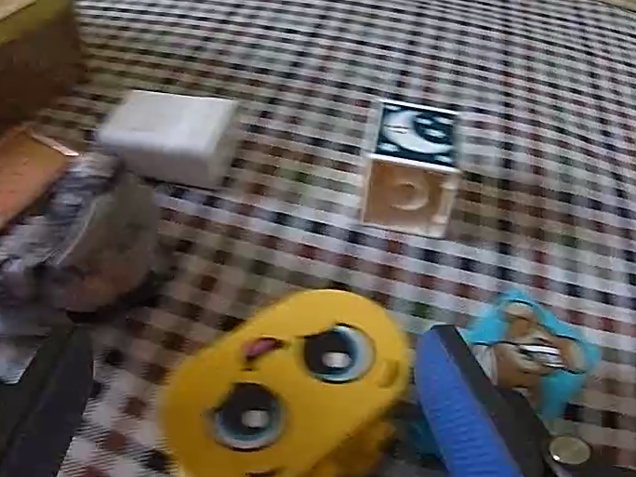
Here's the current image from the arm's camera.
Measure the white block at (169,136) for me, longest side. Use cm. 5.4 centimetres
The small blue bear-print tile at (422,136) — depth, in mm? 191 millimetres
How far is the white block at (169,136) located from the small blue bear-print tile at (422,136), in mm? 91 millimetres
